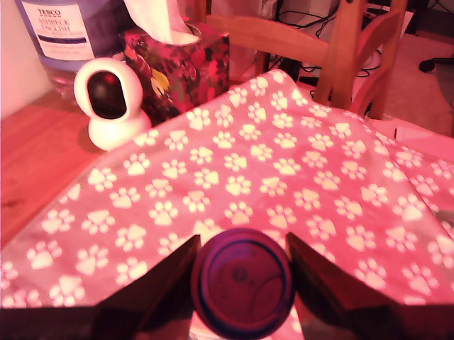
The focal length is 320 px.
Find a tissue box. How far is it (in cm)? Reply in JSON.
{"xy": [176, 61], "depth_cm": 38.5}
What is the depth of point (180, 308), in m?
0.10
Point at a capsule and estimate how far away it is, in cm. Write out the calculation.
Pixel: (242, 281)
Edge pixels: (190, 284), (292, 284)
Size in pixels = 292 - 190 = 102 px
Real size ≈ 3.4 cm
Depth = focal length × real size / size in pixels = 320 × 3.4 / 102 = 10.7 cm
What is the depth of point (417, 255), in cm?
34.8
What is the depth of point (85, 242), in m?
0.35
